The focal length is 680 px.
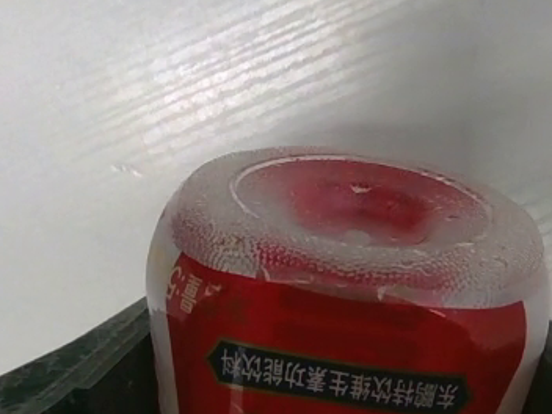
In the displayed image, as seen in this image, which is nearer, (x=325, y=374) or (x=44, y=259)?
(x=325, y=374)

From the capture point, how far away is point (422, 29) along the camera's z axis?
0.650ft

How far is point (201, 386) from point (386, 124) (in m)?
0.12

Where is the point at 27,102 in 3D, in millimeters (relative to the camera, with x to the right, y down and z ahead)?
(-77, -33, 226)

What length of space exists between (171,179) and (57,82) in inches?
1.81

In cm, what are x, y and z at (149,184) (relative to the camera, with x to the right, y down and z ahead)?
(-3.9, -0.7, 22.5)

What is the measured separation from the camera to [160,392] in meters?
0.12

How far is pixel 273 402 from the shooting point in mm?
96

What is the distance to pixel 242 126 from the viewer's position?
8.46 inches

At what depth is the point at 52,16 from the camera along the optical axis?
8.57 inches

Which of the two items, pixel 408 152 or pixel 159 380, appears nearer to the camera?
pixel 159 380

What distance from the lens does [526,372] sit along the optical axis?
0.10m

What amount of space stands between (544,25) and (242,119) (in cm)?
9.5

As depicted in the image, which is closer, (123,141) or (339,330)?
(339,330)

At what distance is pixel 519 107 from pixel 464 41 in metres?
0.03

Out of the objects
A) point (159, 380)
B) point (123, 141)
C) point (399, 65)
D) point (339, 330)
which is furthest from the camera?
point (123, 141)

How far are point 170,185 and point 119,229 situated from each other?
0.077 ft

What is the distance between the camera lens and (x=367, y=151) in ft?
0.69

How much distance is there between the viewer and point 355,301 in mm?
90

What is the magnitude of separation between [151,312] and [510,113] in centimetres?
13.2

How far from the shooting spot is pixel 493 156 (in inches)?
7.97

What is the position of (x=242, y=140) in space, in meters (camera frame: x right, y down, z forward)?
(-0.010, -0.021, 0.216)

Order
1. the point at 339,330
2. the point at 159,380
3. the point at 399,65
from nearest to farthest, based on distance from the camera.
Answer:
the point at 339,330 → the point at 159,380 → the point at 399,65
